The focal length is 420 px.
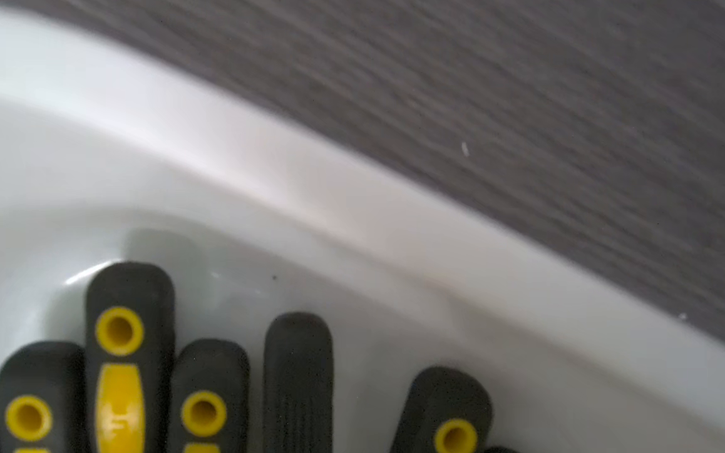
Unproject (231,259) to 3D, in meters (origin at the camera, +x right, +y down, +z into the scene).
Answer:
(-0.028, 0.007, 0.086)

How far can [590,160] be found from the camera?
0.350ft

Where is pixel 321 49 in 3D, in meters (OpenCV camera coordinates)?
(-0.010, -0.035, 0.095)

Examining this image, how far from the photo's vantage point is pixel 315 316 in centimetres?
8.7

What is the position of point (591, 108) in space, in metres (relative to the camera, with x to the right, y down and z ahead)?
(0.050, -0.024, 0.107)

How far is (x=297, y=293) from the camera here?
8.8cm

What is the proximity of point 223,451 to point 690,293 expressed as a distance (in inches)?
4.44

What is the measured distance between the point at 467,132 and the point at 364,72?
0.026 m

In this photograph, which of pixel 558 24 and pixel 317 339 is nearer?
pixel 317 339

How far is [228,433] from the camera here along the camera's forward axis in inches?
2.96

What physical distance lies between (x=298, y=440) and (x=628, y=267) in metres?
0.085

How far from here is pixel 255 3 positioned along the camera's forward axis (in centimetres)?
9.3

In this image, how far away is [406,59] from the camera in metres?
0.099

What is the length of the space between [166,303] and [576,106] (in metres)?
0.098

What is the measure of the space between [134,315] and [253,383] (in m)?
0.028

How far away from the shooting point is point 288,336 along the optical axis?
82 millimetres

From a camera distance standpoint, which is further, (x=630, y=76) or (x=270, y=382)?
(x=630, y=76)

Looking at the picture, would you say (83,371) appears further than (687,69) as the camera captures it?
No

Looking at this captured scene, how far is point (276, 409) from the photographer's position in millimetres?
80

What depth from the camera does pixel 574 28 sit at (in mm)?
106

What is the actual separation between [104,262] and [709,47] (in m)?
0.141
